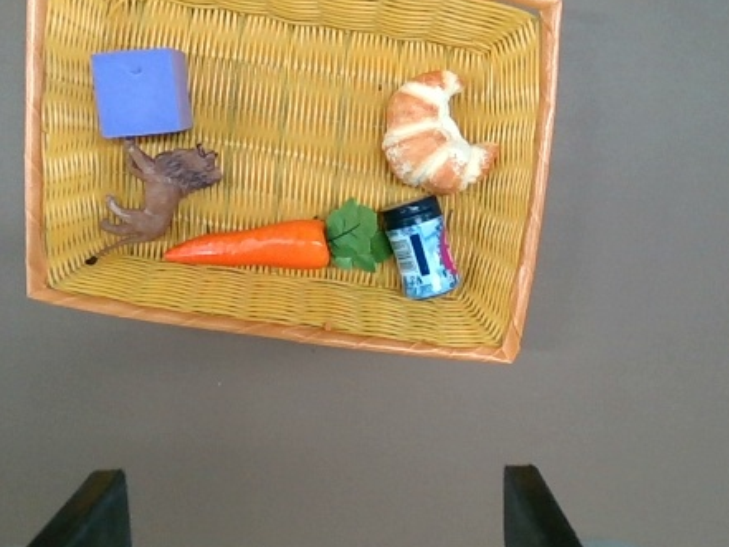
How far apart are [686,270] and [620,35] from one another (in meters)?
0.211

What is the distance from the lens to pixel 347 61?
1.717 ft

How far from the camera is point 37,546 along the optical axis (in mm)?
117

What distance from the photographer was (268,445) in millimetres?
587

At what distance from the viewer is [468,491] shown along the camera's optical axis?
1.957 ft

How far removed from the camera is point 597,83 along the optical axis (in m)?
0.532

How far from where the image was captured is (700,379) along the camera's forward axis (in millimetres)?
579

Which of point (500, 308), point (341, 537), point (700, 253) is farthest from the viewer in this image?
point (341, 537)

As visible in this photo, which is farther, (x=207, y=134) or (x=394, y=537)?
(x=394, y=537)

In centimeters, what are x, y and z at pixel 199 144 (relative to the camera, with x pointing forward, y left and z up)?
(51.6, 13.5, 10.5)

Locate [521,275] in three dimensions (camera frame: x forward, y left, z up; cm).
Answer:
(50.0, -12.2, -0.1)

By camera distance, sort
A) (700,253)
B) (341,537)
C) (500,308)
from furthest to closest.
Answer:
1. (341,537)
2. (700,253)
3. (500,308)

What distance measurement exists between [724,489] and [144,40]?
652 mm

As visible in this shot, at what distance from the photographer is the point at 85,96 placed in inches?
19.90

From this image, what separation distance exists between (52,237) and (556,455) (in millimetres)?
472

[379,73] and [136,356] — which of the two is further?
[136,356]

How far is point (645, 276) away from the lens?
562 millimetres

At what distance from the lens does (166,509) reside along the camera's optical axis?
1.957 ft

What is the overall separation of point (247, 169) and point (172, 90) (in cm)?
9.4

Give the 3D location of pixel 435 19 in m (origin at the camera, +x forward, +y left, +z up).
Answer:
(0.489, -0.055, 0.198)

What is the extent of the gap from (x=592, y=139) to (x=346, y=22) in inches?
9.03

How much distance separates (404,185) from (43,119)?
28.6 cm
